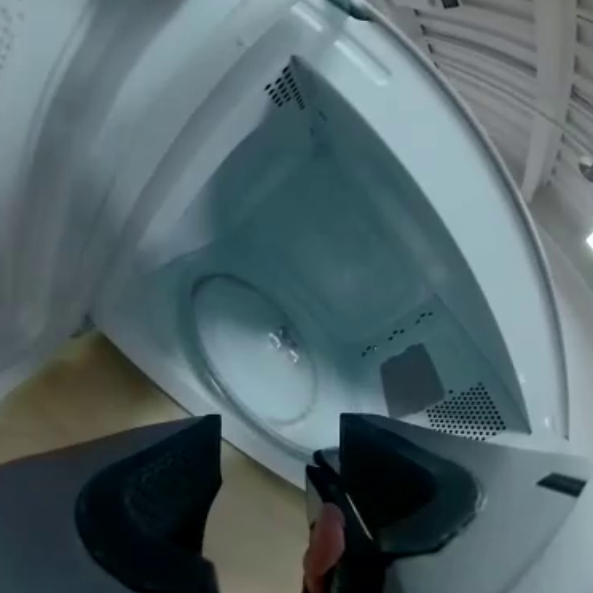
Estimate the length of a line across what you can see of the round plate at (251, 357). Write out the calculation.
Physical size ≈ 17.0 cm
Opposite edges: (208, 279), (293, 421)
Size in pixels = √((293 − 208)² + (421 − 279)²) = 165 px
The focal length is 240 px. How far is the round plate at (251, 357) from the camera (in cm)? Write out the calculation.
Distance = focal length × physical size ÷ size in pixels = 240 × 17.0 ÷ 165 = 24.7 cm
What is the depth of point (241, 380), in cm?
20.7
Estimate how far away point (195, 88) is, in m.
0.060
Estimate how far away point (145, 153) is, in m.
0.071
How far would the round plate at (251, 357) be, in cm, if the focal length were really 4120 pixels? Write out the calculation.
Distance = focal length × physical size ÷ size in pixels = 4120 × 17.0 ÷ 165 = 424.5 cm
